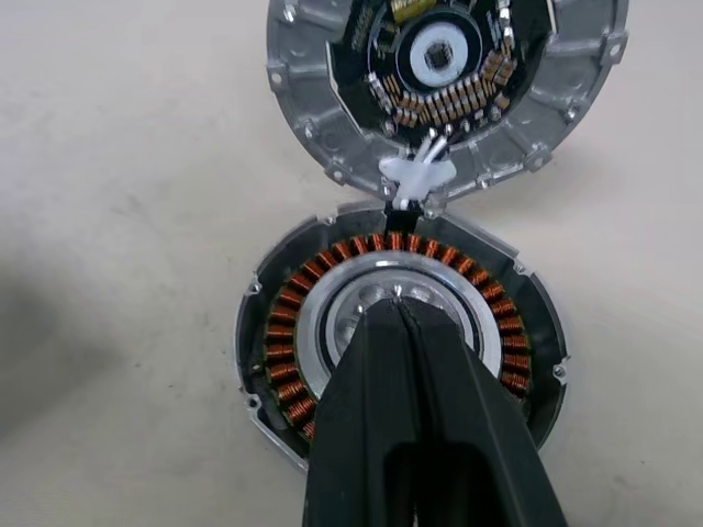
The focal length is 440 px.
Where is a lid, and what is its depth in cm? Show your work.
Location: (423, 101)
Endpoints: (280, 104), (590, 104)
Size in the image = 590 - 280 = 310 px
Real size ≈ 8.9 cm
Depth = focal length · real size / size in the image = 440 · 8.9 / 310 = 12.6 cm
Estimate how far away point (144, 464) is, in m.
0.127
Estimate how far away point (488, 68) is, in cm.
12.3
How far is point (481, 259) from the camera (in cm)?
14.4
